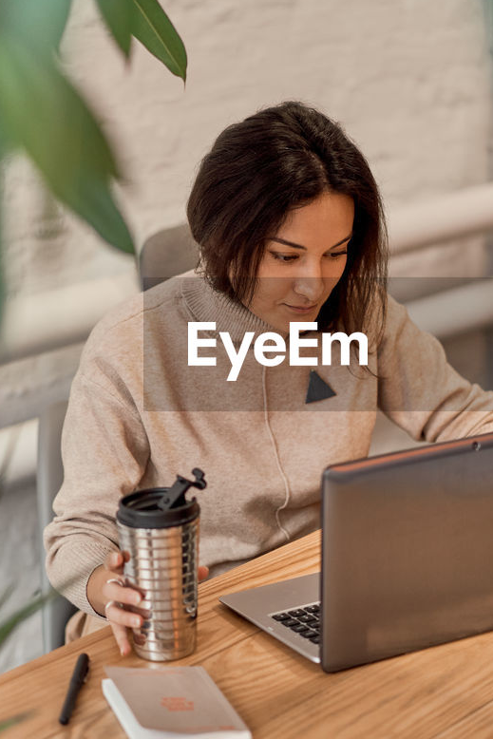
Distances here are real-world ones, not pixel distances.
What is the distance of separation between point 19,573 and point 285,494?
867mm

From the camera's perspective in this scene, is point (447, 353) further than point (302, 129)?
Yes

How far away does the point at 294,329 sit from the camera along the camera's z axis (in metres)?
1.65

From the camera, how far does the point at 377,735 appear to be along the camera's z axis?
104 cm

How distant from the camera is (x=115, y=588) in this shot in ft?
3.70

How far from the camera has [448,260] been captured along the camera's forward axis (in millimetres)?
2853

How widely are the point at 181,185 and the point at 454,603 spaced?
2.54ft

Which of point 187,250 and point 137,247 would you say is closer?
point 137,247

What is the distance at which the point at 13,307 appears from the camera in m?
0.20

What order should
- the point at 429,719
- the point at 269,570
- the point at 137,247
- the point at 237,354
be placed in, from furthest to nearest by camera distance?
the point at 237,354
the point at 269,570
the point at 429,719
the point at 137,247

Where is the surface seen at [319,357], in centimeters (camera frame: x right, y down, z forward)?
(10, -2, 170)

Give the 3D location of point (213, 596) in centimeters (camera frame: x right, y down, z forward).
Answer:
(-3, 23, 130)

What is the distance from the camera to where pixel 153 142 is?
0.26 metres

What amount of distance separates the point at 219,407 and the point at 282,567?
0.29 metres

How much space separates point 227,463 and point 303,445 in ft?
0.38

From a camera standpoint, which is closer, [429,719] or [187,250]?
[429,719]

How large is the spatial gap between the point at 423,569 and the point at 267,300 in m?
0.54

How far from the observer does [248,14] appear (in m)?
2.37

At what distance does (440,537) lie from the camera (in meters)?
1.15

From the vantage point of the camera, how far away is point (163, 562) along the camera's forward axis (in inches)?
43.4

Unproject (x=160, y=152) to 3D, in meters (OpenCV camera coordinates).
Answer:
(-0.02, -0.06, 0.36)

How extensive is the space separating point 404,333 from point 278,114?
39 centimetres

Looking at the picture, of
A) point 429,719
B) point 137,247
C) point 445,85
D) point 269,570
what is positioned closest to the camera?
point 137,247
